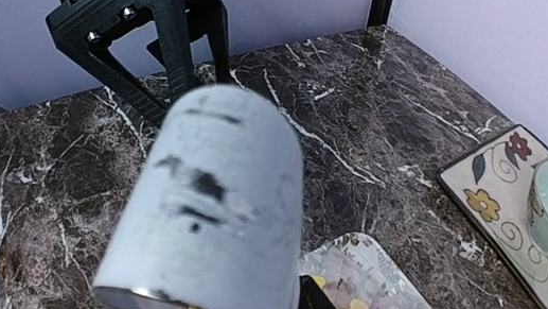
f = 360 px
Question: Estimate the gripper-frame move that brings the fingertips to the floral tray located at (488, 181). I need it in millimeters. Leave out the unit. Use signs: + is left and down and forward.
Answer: -301, 130, 203

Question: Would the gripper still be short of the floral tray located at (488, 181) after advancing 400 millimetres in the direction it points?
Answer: no

